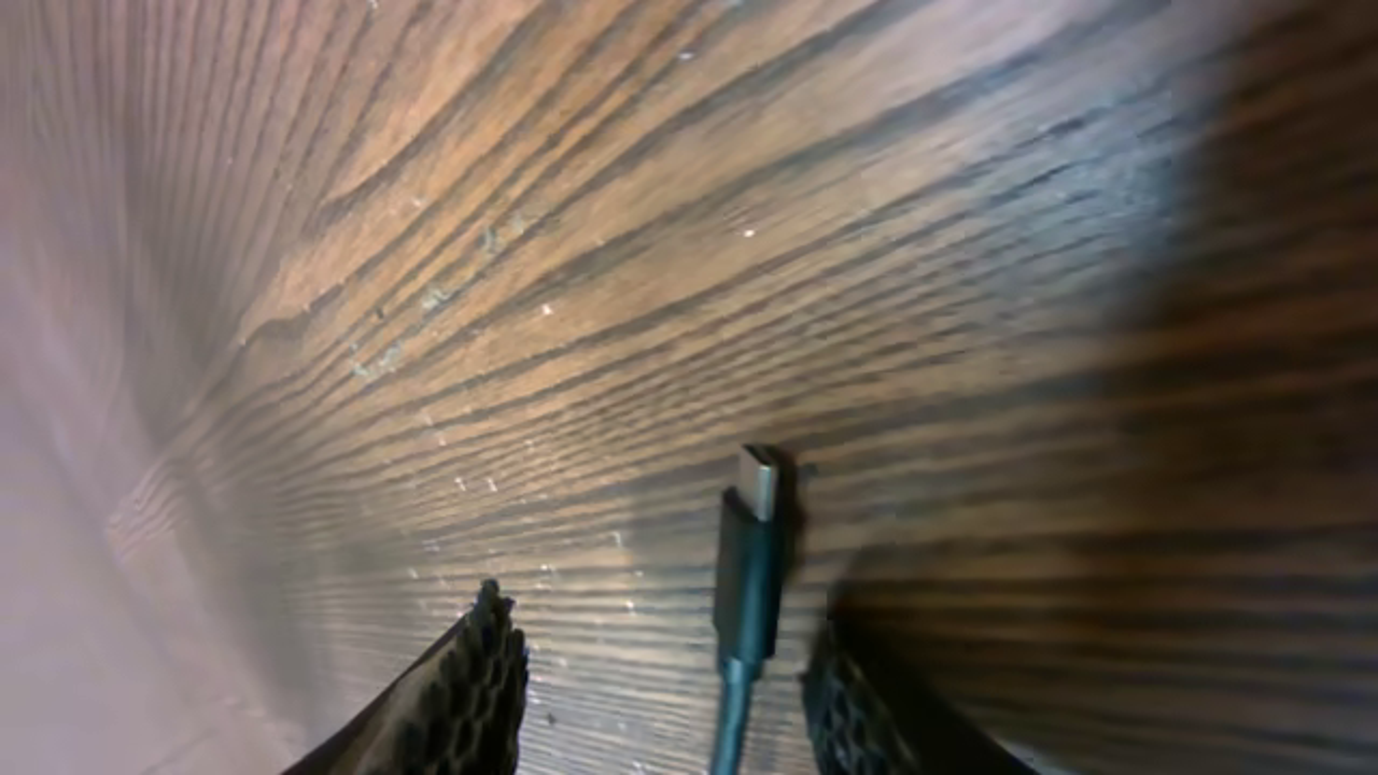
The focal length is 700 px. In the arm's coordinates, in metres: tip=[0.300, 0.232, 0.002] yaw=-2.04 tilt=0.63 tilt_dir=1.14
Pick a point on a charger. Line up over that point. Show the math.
Charger: at (750, 565)
Where the gripper would land: (709, 612)
Error right in the image ~ 0.005 m
Error up in the image ~ 0.009 m
Image right, in the arm's axes = (cos(yaw), sin(yaw)) = (cos(-2.04), sin(-2.04)) = (-0.452, -0.892)
Image up, in the arm's axes = (-sin(yaw), cos(yaw)) = (0.892, -0.452)
Move = error right * image right + error up * image up = 0.005 * (-0.452, -0.892) + 0.009 * (0.892, -0.452) = (0.006, -0.009) m
Goal = tip + move = (0.300, 0.232) + (0.006, -0.009) = (0.306, 0.223) m
Length of the move = sqrt(0.006**2 + (-0.009)**2) = 0.011 m
Lined up before moving (within 0.02 m)? 0.011 < 0.02, so yes
